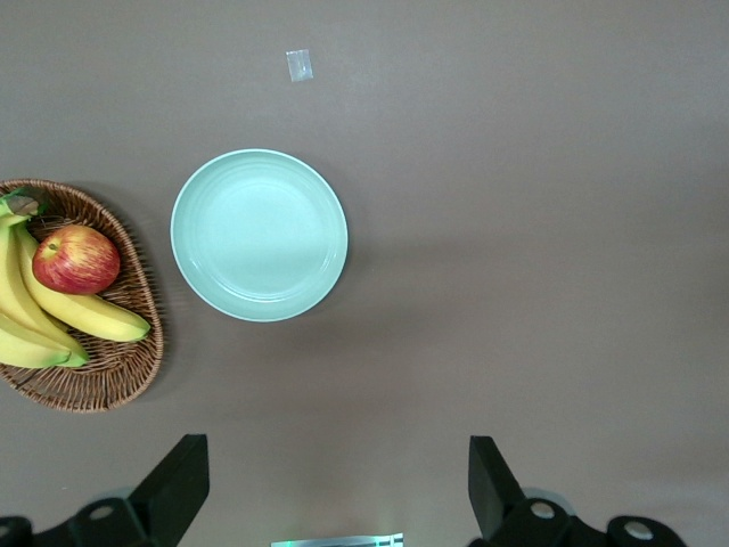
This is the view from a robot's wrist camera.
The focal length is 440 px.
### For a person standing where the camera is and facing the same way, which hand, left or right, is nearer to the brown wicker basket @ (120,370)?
left

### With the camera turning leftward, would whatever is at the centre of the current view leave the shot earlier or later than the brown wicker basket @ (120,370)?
earlier

